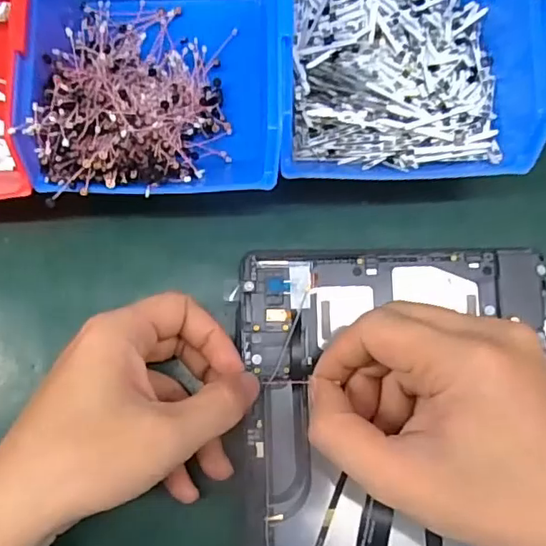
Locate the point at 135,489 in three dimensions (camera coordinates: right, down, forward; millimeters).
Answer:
(-56, 88, 209)

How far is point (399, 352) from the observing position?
217 millimetres

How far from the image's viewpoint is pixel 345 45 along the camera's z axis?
311mm

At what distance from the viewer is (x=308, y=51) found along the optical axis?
1.031 ft

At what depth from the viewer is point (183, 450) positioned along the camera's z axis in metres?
0.217

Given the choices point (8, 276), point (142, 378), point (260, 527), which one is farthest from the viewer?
point (8, 276)

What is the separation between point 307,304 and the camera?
0.280 meters

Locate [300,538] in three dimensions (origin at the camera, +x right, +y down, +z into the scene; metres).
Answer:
(0.013, 0.130, 0.257)

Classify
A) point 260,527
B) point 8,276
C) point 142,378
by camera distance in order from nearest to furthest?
point 142,378, point 260,527, point 8,276

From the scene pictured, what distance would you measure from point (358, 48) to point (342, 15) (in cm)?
2.2

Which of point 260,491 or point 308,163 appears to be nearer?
point 260,491

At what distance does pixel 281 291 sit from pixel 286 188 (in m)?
0.066

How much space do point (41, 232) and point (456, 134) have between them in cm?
23.1

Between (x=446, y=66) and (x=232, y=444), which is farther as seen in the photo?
(x=446, y=66)

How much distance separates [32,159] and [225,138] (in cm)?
10.7

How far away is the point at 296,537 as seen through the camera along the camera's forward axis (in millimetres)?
257

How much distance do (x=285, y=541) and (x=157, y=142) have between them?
0.683 ft

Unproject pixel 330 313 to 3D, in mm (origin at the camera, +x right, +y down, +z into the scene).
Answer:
(28, 22, 281)

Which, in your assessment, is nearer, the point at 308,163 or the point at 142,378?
the point at 142,378

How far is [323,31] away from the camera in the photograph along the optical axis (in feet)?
1.035

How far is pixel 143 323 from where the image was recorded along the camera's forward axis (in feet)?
0.805

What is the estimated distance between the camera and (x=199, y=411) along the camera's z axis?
0.222 m

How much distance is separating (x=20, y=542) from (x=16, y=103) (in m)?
0.193
